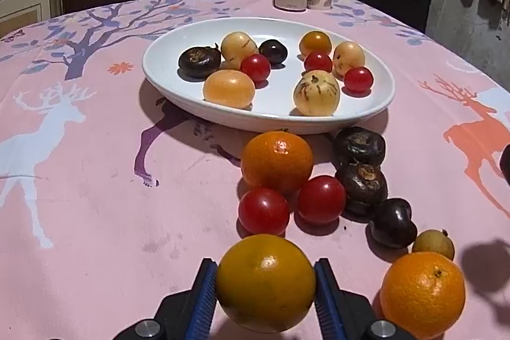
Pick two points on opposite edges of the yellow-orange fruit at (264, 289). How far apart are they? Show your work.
Actual size ≈ 3.5 cm
Edge pixels: (256, 330), (275, 235)
Size in the image = √((275 - 256)² + (330 - 235)²) = 97 px
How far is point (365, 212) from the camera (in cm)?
20.4
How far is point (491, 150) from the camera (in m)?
0.286
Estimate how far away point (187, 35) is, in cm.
35.0
